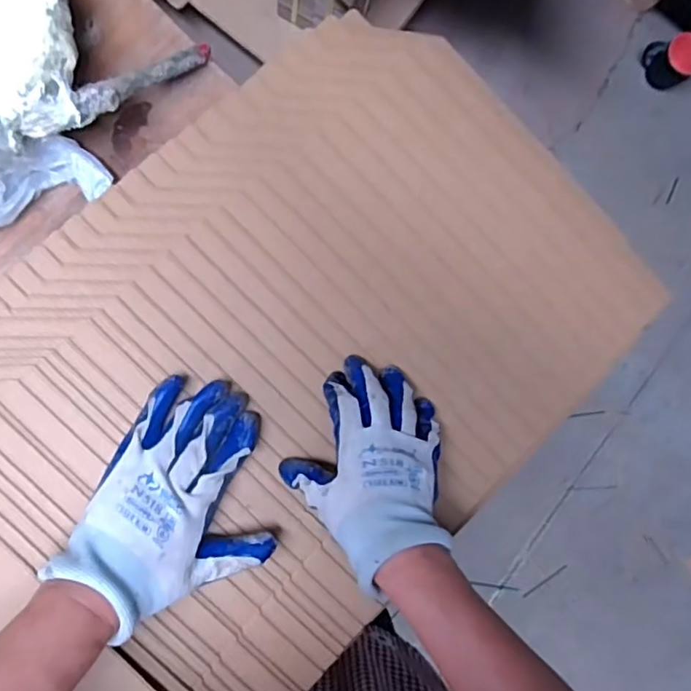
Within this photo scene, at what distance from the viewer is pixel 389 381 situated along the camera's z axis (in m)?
0.476

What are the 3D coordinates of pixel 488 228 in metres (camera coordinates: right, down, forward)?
(0.127, -0.103, 0.530)

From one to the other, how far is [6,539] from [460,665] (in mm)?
332

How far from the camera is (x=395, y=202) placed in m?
0.514

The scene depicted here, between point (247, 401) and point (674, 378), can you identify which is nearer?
point (247, 401)

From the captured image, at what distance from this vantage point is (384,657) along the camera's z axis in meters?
0.647

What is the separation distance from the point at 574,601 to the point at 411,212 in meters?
1.273

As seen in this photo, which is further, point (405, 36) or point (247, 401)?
point (405, 36)

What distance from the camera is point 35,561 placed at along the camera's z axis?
394 mm

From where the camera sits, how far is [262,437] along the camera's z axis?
46.5 cm

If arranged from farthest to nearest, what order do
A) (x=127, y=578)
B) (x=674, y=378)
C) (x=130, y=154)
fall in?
(x=674, y=378) > (x=130, y=154) > (x=127, y=578)

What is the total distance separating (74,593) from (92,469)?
9.9 cm

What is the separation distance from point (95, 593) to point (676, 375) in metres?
1.409

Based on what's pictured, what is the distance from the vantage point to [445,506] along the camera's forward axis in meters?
0.496

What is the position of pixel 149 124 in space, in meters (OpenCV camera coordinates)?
(-0.174, -0.193, 0.504)

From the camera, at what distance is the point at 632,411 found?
1.404 metres

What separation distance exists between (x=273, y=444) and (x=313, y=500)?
6.6 centimetres

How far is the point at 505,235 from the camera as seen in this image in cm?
53.3

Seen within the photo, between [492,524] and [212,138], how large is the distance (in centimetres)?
114.0

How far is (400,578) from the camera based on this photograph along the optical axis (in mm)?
361

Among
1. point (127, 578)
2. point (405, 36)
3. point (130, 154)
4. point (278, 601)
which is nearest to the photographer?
point (127, 578)

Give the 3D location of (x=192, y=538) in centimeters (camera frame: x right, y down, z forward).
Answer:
(-11.6, 14.6, 41.0)

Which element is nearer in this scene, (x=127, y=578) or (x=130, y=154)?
(x=127, y=578)
